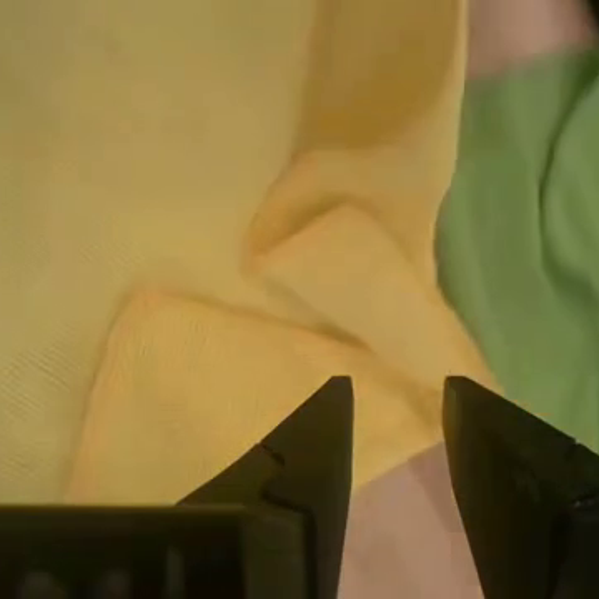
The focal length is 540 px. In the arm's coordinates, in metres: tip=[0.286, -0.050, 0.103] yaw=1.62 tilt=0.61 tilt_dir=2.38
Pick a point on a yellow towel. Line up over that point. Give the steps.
Yellow towel: pixel (195, 360)
Going straight down, the gripper lands at: (242, 361)
Error right in the image ~ -0.018 m
Error up in the image ~ 0.001 m
Image right, in the arm's axes = (cos(yaw), sin(yaw)) = (cos(1.62), sin(1.62)) = (-0.049, 0.999)
Image up, in the arm's axes = (-sin(yaw), cos(yaw)) = (-0.999, -0.049)
Move = error right * image right + error up * image up = -0.018 * (-0.049, 0.999) + 0.001 * (-0.999, -0.049) = (0.000, -0.018) m
Goal = tip + move = (0.286, -0.050) + (0.000, -0.018) = (0.286, -0.068) m
Distance to move = sqrt(0.000**2 + (-0.018)**2) = 0.018 m
Lined up before moving (within 0.02 m)? 0.018 < 0.02, so yes
